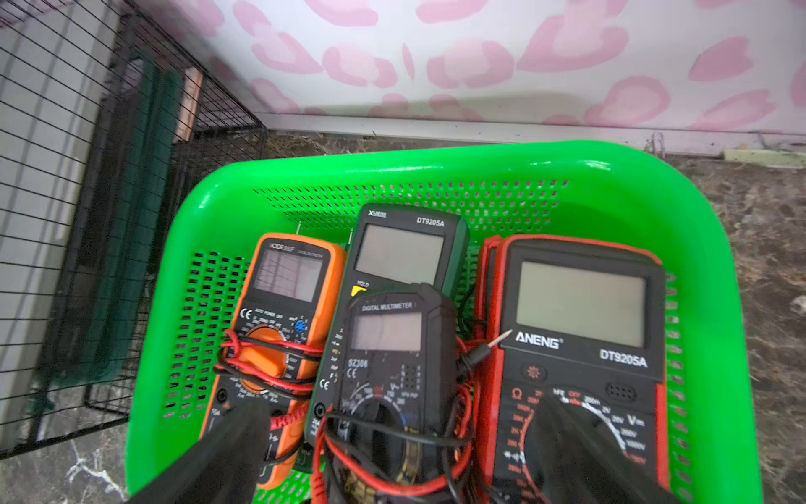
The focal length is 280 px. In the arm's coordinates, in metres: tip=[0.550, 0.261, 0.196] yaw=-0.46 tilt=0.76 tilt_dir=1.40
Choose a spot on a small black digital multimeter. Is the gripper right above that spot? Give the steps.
Small black digital multimeter: pixel (409, 242)
Going straight down, the gripper lands at: (422, 392)
Error right in the image ≈ -0.017 m
Error up in the image ≈ 0.083 m
Image right, in the arm's axes = (cos(yaw), sin(yaw)) = (cos(-0.46), sin(-0.46)) = (0.896, -0.444)
Image up, in the arm's axes = (-sin(yaw), cos(yaw)) = (0.444, 0.896)
Move = error right × image right + error up × image up = -0.017 × (0.896, -0.444) + 0.083 × (0.444, 0.896) = (0.022, 0.082) m
Target = tip + move = (0.550, 0.261) + (0.022, 0.082) = (0.572, 0.343) m
Distance to move = √(0.022² + 0.082²) = 0.085 m
Lined up (within 0.02 m)? 0.085 ≥ 0.02, so no
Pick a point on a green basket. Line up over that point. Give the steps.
Green basket: pixel (589, 190)
Going straight down, the gripper lands at: (422, 392)
Error right in the image ≈ 0.099 m
Error up in the image ≈ 0.107 m
Image right, in the arm's axes = (cos(yaw), sin(yaw)) = (cos(-0.46), sin(-0.46)) = (0.896, -0.444)
Image up, in the arm's axes = (-sin(yaw), cos(yaw)) = (0.444, 0.896)
Move = error right × image right + error up × image up = 0.099 × (0.896, -0.444) + 0.107 × (0.444, 0.896) = (0.136, 0.052) m
Target = tip + move = (0.550, 0.261) + (0.136, 0.052) = (0.686, 0.313) m
Distance to move = √(0.136² + 0.052²) = 0.146 m
Lined up before the move (within 0.02 m)? 0.146 ≥ 0.02, so no
